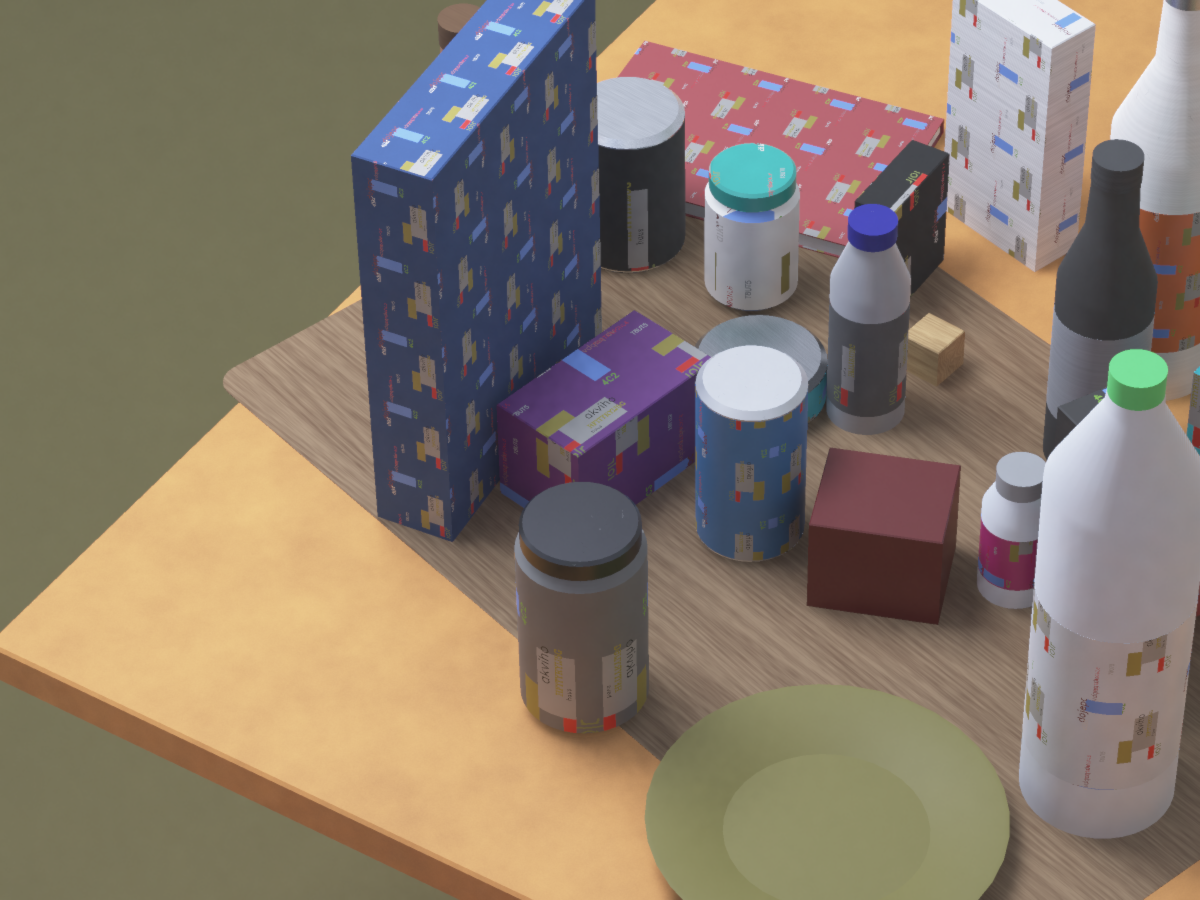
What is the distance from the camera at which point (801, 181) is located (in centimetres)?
262.2

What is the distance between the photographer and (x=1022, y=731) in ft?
7.272

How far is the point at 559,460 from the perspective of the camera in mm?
2353

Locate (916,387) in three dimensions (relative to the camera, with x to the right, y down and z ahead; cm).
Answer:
(19.9, -3.9, 248.7)

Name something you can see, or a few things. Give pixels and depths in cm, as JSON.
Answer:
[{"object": "jar", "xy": [752, 227], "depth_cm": 249.0}, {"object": "box", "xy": [1018, 123], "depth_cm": 250.8}]

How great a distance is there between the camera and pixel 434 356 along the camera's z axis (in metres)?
2.291

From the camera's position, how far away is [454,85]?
2.263 m

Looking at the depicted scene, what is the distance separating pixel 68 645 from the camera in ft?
7.647

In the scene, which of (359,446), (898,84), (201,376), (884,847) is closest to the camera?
(884,847)

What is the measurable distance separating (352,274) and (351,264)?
14mm

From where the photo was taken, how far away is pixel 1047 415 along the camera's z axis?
241.6 cm

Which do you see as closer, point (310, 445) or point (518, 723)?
point (518, 723)

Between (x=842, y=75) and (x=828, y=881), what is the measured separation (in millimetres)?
741

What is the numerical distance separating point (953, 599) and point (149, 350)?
4.243ft

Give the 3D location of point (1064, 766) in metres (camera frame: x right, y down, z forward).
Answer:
(0.256, 0.174, 2.176)

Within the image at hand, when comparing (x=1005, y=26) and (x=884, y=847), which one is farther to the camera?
(x=1005, y=26)

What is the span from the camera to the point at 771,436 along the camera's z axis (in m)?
2.301

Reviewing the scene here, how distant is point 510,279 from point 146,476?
1068 millimetres
